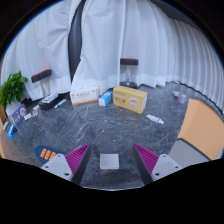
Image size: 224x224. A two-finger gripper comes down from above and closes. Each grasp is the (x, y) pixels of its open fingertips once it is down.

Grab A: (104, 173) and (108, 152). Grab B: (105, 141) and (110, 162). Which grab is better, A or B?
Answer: A

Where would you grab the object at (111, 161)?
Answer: [[107, 151], [112, 175]]

